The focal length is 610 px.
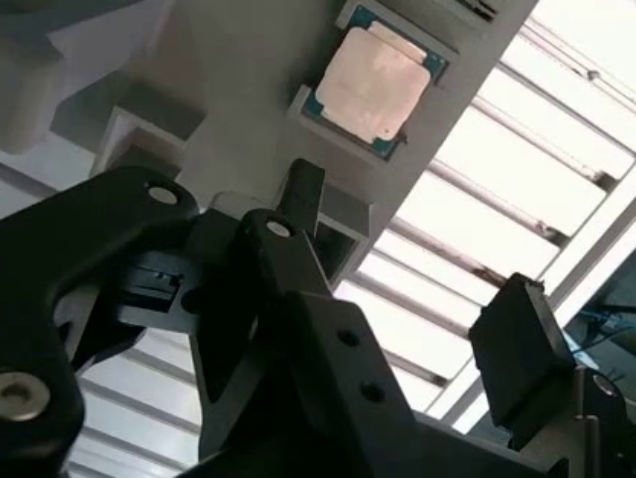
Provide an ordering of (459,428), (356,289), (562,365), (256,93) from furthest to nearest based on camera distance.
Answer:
(459,428), (356,289), (256,93), (562,365)

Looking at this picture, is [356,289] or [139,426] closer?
[356,289]

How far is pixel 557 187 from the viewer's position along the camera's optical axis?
1.037 ft

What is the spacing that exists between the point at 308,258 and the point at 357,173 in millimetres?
209

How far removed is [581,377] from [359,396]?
5.8 cm

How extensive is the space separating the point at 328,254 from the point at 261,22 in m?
0.117

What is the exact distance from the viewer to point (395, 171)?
12.26 inches

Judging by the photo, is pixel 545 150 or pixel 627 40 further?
pixel 545 150

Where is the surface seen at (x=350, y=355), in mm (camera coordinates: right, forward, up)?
(4, 82, -16)

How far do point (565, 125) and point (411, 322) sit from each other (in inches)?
5.60

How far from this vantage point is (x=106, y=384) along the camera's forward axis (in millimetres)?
397

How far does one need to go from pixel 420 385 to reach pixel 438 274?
83 millimetres

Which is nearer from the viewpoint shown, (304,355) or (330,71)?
(304,355)

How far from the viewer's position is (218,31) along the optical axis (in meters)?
0.287

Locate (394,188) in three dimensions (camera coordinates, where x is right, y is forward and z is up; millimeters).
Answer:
(40, 316, 26)

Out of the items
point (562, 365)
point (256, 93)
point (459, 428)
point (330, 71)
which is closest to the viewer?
point (562, 365)

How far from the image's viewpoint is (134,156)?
0.307 metres

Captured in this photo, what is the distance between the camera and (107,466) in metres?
0.433

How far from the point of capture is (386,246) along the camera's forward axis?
339 millimetres

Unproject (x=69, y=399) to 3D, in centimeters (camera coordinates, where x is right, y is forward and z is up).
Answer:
(-2.6, 6.4, -1.7)

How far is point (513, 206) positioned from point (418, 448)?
273 millimetres

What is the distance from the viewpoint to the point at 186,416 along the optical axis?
1.334 feet

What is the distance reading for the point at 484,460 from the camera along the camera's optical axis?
0.271 ft
